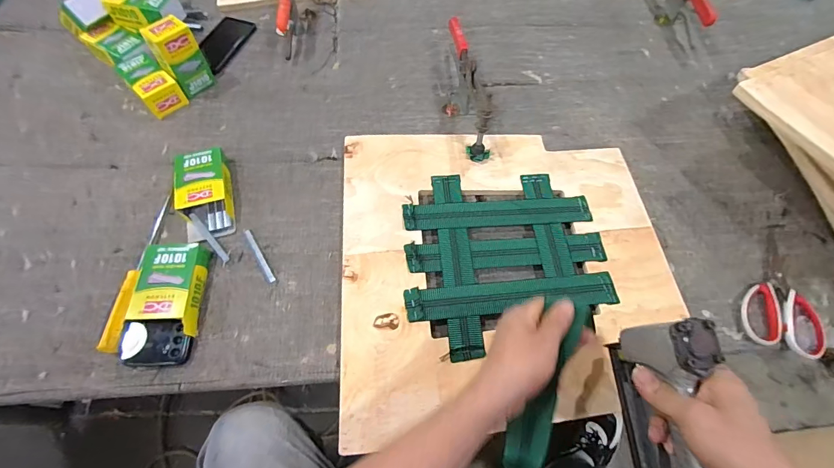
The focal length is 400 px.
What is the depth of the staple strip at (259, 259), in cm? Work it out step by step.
Edge pixels: (246, 229), (273, 283)
Actual size across the view ≈ 9.2 cm
Size in the image = √((273 - 246)² + (283 - 229)²) = 60 px
Distance = focal length · actual size / size in the image = 400 · 9.2 / 60 = 61.3 cm
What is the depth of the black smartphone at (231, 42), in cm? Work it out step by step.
Edge pixels: (254, 23), (212, 73)
Actual size across the view ≈ 13.9 cm
Size in the image = √((254 - 212)² + (73 - 23)²) = 65 px
Distance = focal length · actual size / size in the image = 400 · 13.9 / 65 = 85.5 cm
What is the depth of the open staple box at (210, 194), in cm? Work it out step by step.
Edge pixels: (215, 147), (215, 237)
Actual size across the view ≈ 14.4 cm
Size in the image = 237 - 147 = 90 px
Distance = focal length · actual size / size in the image = 400 · 14.4 / 90 = 64.0 cm
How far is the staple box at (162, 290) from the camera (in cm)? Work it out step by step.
Edge pixels: (206, 247), (184, 334)
Actual size across the view ≈ 12.6 cm
Size in the image = √((206 - 184)² + (334 - 247)²) = 90 px
Distance = focal length · actual size / size in the image = 400 · 12.6 / 90 = 56.0 cm
